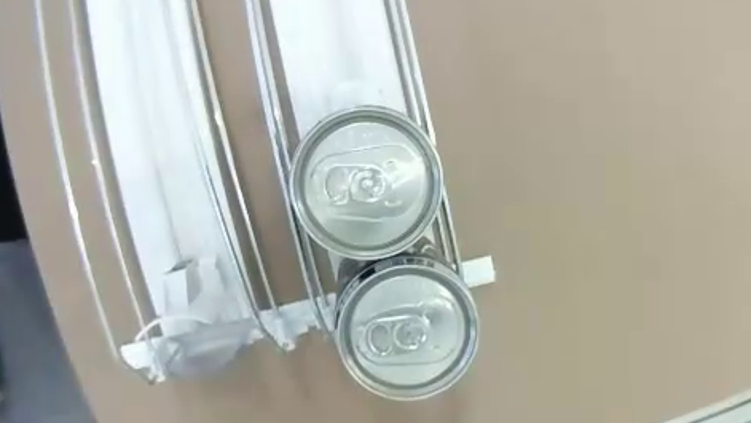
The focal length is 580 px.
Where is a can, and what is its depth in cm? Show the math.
Position in the image: (365, 177)
Opposite edges: (290, 183), (442, 183)
Apparent span = 442 - 290 = 152 px
Physical span ≈ 5.4 cm
Distance from the camera = focal length · physical span / apparent span = 580 · 5.4 / 152 = 20.6 cm
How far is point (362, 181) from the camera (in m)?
0.20
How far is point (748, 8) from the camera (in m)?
0.35
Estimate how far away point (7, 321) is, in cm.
117.8
